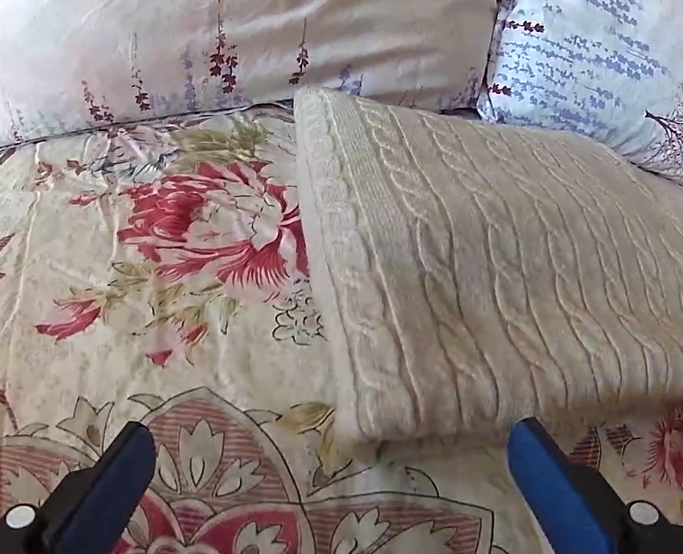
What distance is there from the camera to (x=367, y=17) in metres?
0.277

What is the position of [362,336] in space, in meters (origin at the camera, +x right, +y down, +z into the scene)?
(0.006, 0.018, 0.128)

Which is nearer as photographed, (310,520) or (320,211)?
(310,520)

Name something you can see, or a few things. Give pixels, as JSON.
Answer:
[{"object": "folded cable-knit sweater", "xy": [510, 285]}]

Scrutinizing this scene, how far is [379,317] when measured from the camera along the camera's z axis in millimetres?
131

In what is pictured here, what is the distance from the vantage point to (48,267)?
0.187 metres

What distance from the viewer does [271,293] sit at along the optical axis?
0.186m

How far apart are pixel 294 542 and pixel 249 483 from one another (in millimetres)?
25

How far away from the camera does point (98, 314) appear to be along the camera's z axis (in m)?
0.168

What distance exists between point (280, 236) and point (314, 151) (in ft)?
0.156

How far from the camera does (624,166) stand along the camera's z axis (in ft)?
0.776

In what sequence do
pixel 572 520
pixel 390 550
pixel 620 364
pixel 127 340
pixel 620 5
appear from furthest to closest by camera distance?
pixel 620 5 → pixel 127 340 → pixel 620 364 → pixel 390 550 → pixel 572 520

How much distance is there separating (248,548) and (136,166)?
9.43 inches

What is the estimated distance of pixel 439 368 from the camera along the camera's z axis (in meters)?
0.122

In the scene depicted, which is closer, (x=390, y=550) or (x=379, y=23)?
(x=390, y=550)

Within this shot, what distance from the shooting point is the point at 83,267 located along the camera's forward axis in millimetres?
188

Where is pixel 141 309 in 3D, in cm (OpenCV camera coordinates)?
(-8.8, 1.3, 17.3)

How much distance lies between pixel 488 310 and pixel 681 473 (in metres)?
0.131
